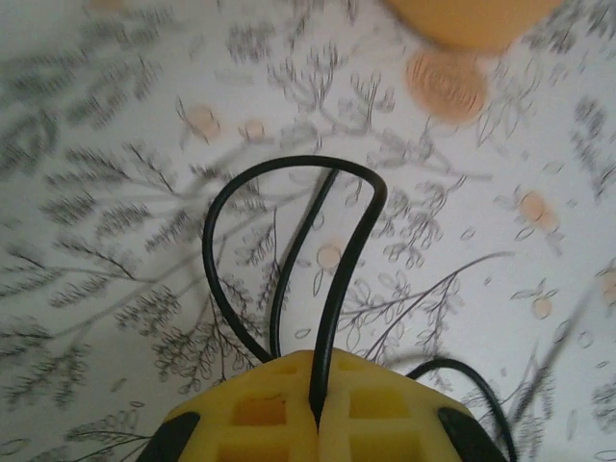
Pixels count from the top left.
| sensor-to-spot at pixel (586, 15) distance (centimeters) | 20 |
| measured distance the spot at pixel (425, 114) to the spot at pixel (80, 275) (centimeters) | 14 |
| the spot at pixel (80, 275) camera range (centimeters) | 12 |
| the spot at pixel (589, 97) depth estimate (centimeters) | 18 |
